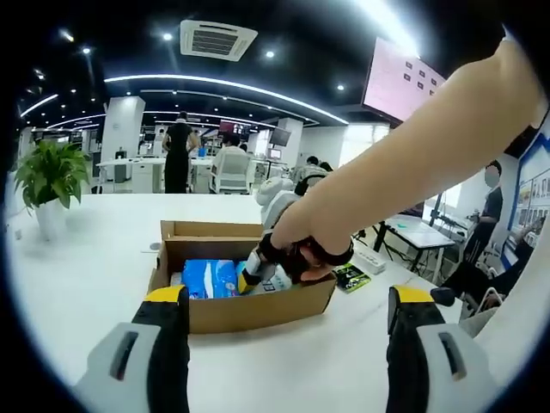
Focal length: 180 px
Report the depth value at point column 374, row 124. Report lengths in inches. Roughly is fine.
around 173in
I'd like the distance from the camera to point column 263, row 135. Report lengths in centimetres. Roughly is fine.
around 584cm
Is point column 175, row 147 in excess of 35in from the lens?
yes
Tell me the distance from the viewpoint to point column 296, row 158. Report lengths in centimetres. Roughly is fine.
around 614cm
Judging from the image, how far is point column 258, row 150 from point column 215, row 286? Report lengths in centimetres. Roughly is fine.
around 613cm
